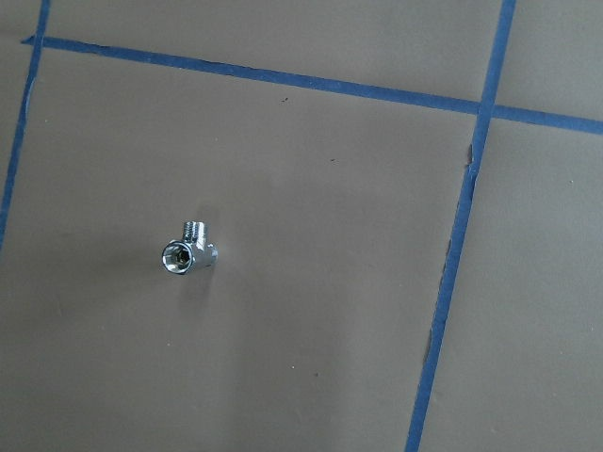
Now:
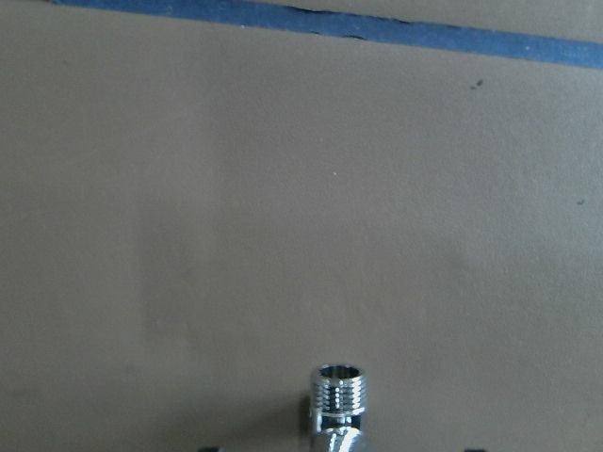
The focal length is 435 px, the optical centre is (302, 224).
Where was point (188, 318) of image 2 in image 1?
[144, 203]
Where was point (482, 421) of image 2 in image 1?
[277, 266]
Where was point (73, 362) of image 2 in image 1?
[91, 220]
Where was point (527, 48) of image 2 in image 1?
[310, 83]
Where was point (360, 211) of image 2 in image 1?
[226, 157]
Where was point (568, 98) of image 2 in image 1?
[329, 108]
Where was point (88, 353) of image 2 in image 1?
[98, 216]
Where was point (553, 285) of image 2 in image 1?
[316, 200]
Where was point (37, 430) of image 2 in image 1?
[72, 252]
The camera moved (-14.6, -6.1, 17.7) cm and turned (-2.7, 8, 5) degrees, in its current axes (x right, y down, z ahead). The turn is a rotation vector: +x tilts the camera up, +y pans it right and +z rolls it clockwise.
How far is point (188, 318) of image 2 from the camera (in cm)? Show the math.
In image 1: (144, 203)
Lens distortion: small
Corrected for the turn = (144, 203) rotated by (2.7, -8, -5) degrees = (68, 198)
Disparity in x = 68 - 188 = -120 px
Pixels from centre = 68 - 302 = -234 px
Depth = (focal length * move right - pixels from centre * move ahead) / disparity = (435 * (-14.6) - (-234) * 17.7) / (-120) = (-6351 - (-4141.8)) / (-120) = -2209.2 / (-120) = 18.4 cm
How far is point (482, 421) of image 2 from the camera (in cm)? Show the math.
In image 1: (277, 266)
Lens distortion: small
Corrected for the turn = (277, 266) rotated by (2.7, -8, -5) degrees = (218, 251)
Disparity in x = 218 - 482 = -264 px
Pixels from centre = 218 - 302 = -84 px
Depth = (focal length * move right - pixels from centre * move ahead) / disparity = (435 * (-14.6) - (-84) * 17.7) / (-264) = (-6351 - (-1486.8)) / (-264) = -4864.2 / (-264) = 18.4 cm
